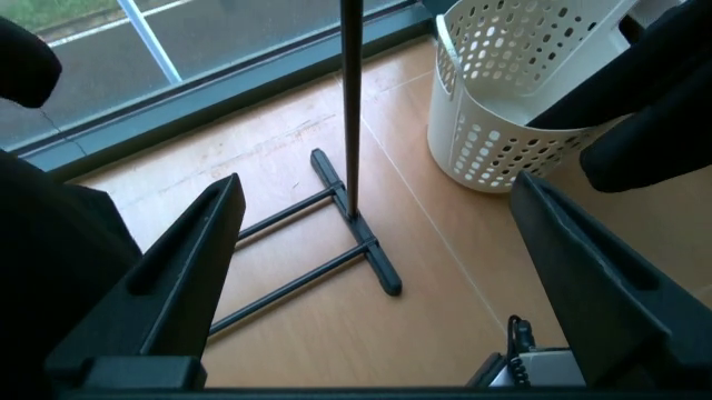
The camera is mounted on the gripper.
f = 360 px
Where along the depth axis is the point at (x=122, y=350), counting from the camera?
0.115 metres

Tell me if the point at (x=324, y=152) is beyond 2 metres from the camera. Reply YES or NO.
NO

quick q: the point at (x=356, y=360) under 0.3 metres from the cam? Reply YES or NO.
NO

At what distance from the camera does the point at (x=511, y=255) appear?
0.848 metres

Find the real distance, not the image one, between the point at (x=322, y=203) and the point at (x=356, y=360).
0.365 metres

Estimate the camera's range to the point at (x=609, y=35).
0.772 metres

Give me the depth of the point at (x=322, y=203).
0.891 metres

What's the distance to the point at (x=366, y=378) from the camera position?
0.726 metres

